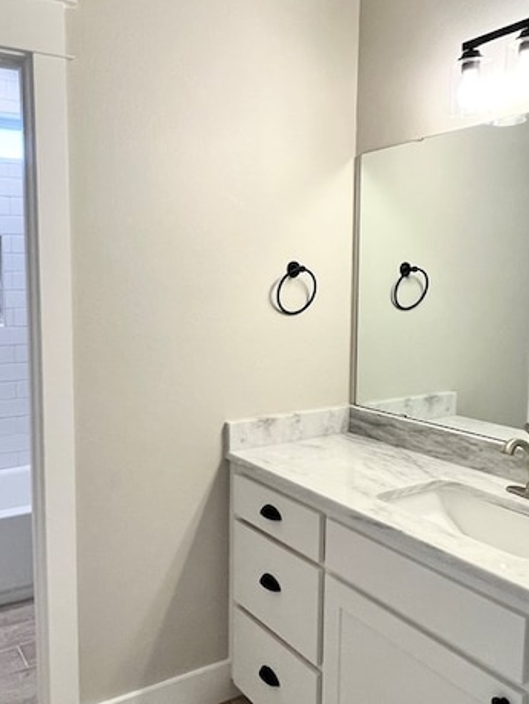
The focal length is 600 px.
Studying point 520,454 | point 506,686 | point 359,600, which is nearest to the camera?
point 506,686

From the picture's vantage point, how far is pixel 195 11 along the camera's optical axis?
5.74 feet

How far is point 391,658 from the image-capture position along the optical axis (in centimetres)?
141

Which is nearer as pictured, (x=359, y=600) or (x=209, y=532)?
(x=359, y=600)

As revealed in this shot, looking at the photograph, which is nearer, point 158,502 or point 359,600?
point 359,600

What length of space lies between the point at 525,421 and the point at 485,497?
0.28 meters

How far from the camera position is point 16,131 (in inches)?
128

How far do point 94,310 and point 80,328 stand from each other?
7 cm

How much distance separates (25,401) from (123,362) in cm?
189

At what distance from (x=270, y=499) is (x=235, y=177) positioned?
0.98m

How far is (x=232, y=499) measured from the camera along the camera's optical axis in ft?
6.38

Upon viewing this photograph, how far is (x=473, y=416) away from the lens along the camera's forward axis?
6.41 feet

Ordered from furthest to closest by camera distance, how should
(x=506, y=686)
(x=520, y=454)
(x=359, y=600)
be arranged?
(x=520, y=454)
(x=359, y=600)
(x=506, y=686)

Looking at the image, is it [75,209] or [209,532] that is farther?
[209,532]

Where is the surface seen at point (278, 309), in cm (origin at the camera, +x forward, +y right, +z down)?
(202, 3, -14)

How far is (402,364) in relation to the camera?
2132 mm

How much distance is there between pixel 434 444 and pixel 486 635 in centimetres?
80

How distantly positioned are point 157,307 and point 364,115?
101cm

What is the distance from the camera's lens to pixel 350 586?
4.96 feet

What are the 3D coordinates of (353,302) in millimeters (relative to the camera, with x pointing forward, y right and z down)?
(2217, 303, -175)

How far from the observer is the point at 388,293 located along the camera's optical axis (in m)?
2.15

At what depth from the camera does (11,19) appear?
4.70 ft

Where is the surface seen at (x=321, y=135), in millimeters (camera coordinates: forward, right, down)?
(2062, 177, -725)
